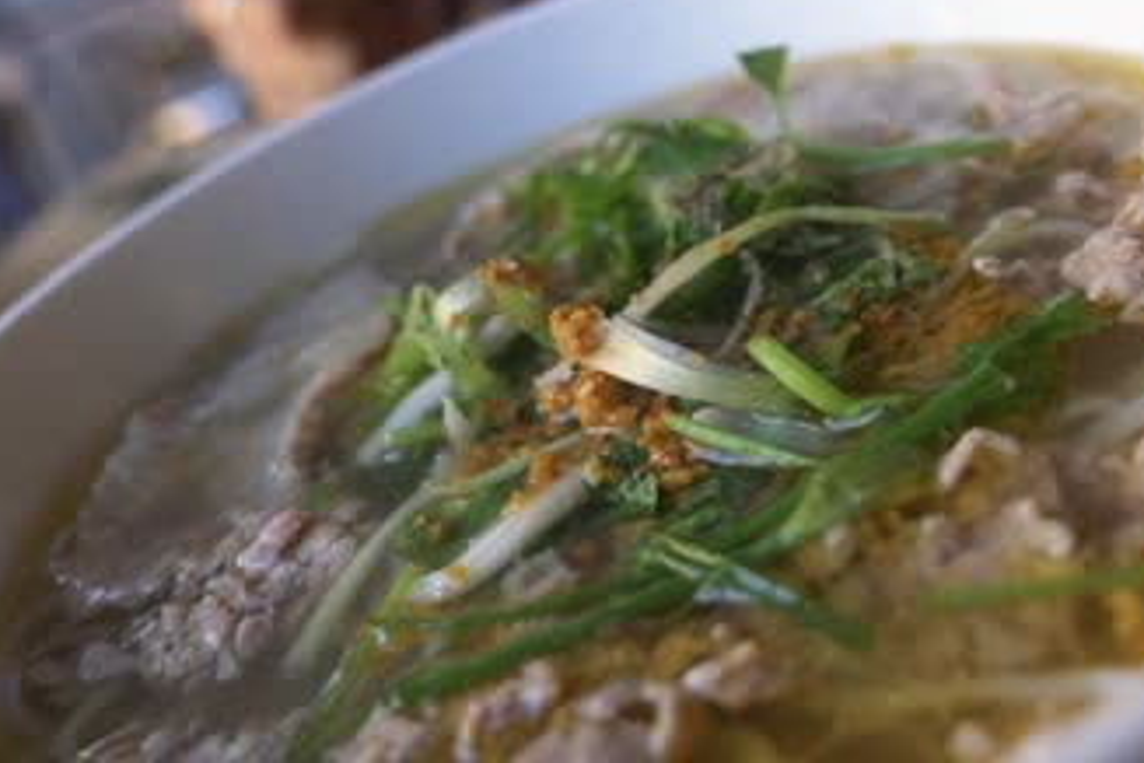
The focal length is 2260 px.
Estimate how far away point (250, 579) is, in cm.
28.2
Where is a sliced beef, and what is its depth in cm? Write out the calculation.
Pixel: (218, 449)
Edge pixels: (68, 600), (383, 285)
Size in pixels = √((383 - 68)² + (600 - 285)²) = 445 px
Real size ≈ 6.1 cm
Depth = focal length · real size / size in pixels = 2260 · 6.1 / 445 = 31.0 cm
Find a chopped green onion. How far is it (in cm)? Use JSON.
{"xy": [1100, 579], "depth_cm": 23.3}
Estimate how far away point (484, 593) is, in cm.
26.6
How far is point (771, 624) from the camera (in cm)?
24.3
